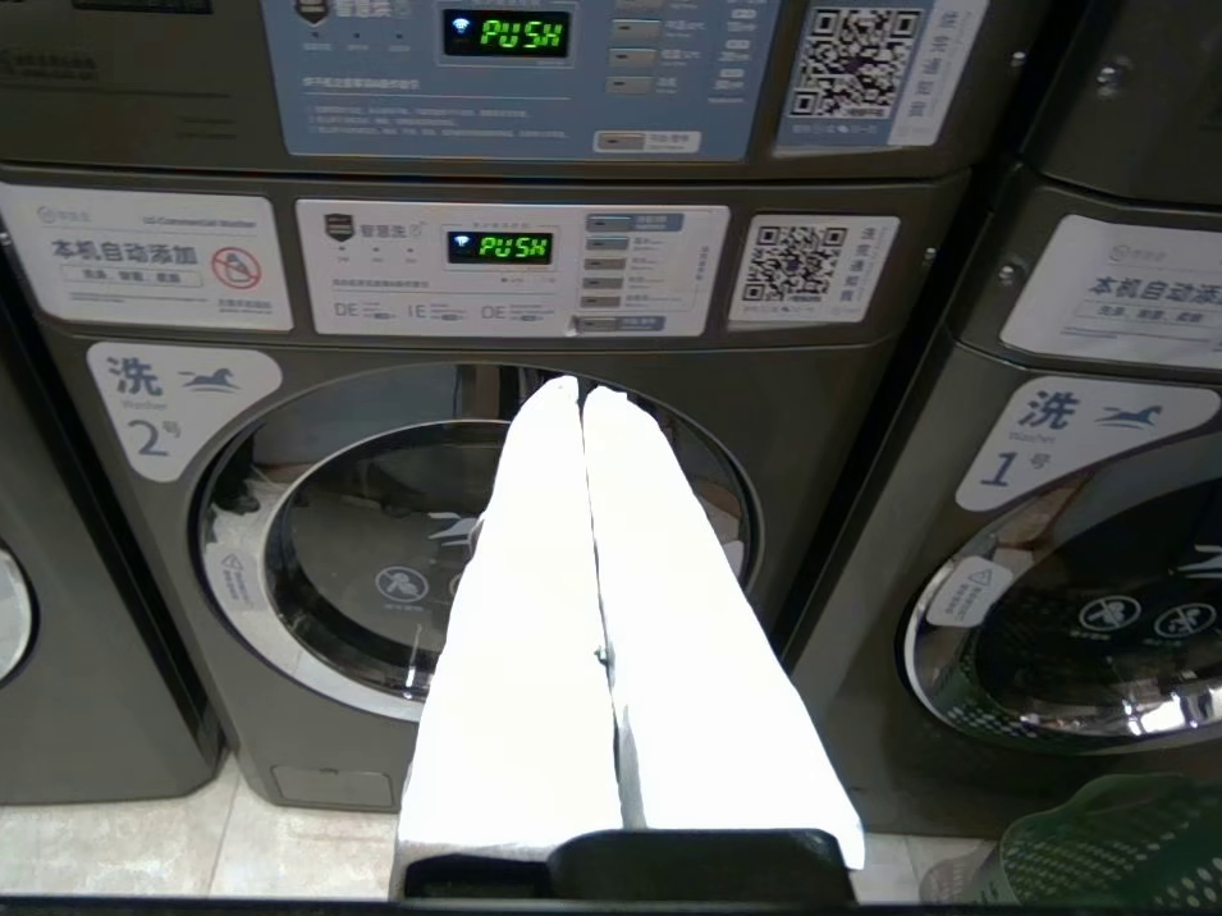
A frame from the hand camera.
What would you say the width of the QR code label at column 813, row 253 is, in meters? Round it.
The physical width of the QR code label at column 813, row 253 comes out to 0.10 m.
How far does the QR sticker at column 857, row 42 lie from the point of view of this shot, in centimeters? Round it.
In this image, the depth of the QR sticker at column 857, row 42 is roughly 48 cm.
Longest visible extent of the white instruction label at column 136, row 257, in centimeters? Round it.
The physical length of the white instruction label at column 136, row 257 comes to roughly 18 cm.
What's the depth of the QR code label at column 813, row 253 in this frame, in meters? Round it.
The distance between the lens and the QR code label at column 813, row 253 is 0.58 m.
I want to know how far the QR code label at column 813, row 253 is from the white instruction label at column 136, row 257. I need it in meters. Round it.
The actual distance between the QR code label at column 813, row 253 and the white instruction label at column 136, row 257 is close to 0.46 m.
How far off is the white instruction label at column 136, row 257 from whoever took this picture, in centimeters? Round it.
The range from the camera to the white instruction label at column 136, row 257 is 57 cm.
